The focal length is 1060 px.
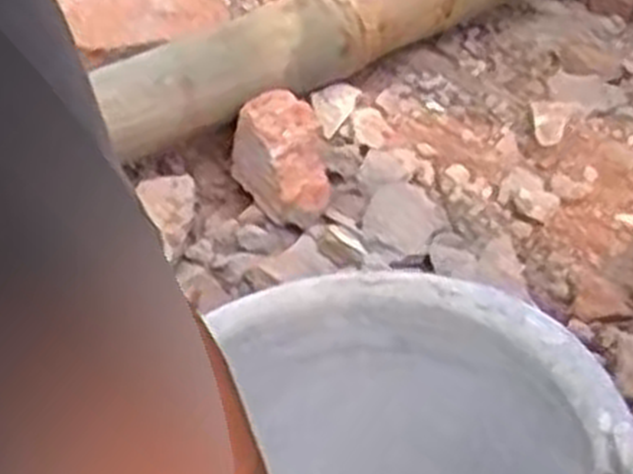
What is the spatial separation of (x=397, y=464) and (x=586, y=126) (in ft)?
1.286

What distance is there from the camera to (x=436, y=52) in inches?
35.94

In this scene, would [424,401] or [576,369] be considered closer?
[576,369]

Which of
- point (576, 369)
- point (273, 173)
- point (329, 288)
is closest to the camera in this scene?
point (576, 369)

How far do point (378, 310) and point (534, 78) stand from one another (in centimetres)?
41.1

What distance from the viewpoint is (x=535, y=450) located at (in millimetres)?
549

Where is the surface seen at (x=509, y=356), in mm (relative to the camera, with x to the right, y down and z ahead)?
(94, 58, 524)

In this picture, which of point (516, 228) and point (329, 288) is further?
point (516, 228)

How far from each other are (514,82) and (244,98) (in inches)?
9.52

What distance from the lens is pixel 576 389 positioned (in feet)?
1.617

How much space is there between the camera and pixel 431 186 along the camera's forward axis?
82.0cm

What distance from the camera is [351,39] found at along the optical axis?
32.86 inches

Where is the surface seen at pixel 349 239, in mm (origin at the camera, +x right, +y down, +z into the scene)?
(24, 2, 781)

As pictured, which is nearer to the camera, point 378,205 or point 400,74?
point 378,205

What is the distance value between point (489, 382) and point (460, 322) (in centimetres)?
3.6

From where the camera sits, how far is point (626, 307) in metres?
0.743

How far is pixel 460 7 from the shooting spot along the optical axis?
0.878 meters

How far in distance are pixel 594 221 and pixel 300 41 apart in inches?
10.25

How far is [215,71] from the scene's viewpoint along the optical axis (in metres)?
0.802

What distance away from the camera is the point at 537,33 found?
3.108 ft

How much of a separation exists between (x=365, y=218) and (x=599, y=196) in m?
0.185

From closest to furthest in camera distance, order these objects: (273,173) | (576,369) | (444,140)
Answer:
1. (576,369)
2. (273,173)
3. (444,140)

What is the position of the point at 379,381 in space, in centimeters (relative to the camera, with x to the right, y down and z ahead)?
(3.3, 7.6, 57.0)
